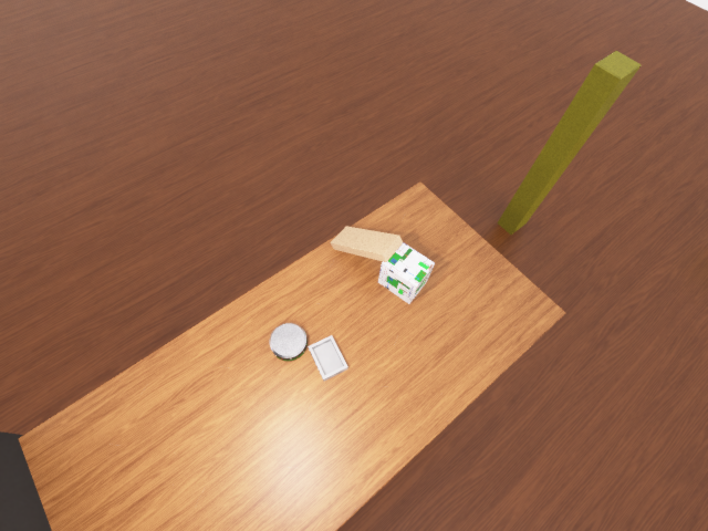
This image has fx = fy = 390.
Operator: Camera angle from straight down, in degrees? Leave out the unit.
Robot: 29
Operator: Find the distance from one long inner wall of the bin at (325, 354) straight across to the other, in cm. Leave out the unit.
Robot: 4.8
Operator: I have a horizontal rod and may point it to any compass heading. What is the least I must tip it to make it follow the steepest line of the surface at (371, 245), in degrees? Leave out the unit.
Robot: 34
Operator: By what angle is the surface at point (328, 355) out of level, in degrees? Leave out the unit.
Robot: 0
